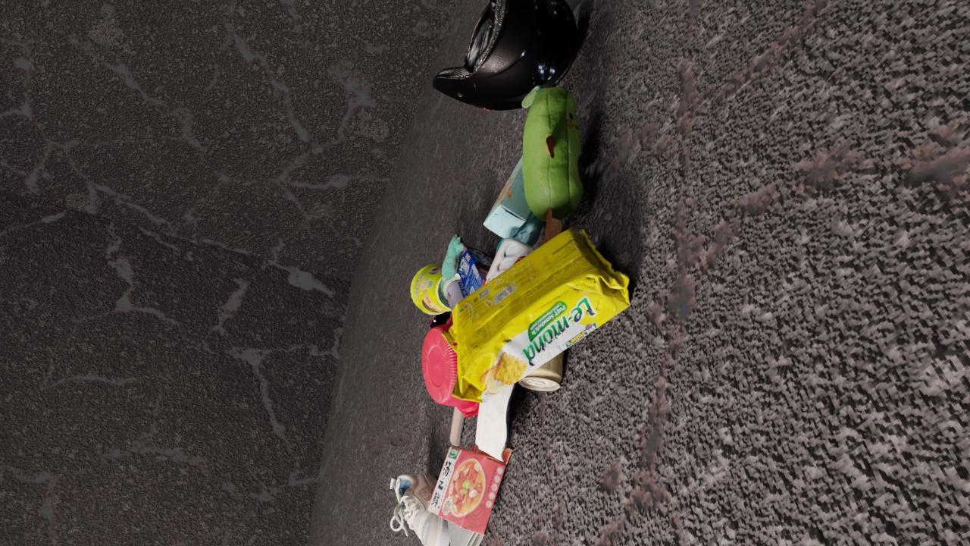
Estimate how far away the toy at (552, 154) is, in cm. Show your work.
Endpoints: (547, 87), (556, 219)
True size ≈ 19.2 cm
Size in pixels = √((556 - 547)² + (219 - 87)²) = 132 px
Focal length ≈ 700 px
Distance from the camera = focal length × true size / size in pixels = 700 × 19.2 / 132 = 101.8 cm
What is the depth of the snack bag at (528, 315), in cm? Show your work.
Endpoints: (453, 392), (628, 277)
True size ≈ 26.1 cm
Size in pixels = √((628 - 453)² + (392 - 277)²) = 209 px
Distance from the camera = focal length × true size / size in pixels = 700 × 26.1 / 209 = 87.4 cm
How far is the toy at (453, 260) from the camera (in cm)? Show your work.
Endpoints: (460, 237), (445, 278)
True size ≈ 8.7 cm
Size in pixels = √((460 - 445)² + (278 - 237)²) = 44 px
Distance from the camera = focal length × true size / size in pixels = 700 × 8.7 / 44 = 138.4 cm
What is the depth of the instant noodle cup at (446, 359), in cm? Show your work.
Endpoints: (435, 315), (466, 417)
True size ≈ 18.7 cm
Size in pixels = √((466 - 435)² + (417 - 315)²) = 107 px
Distance from the camera = focal length × true size / size in pixels = 700 × 18.7 / 107 = 122.3 cm
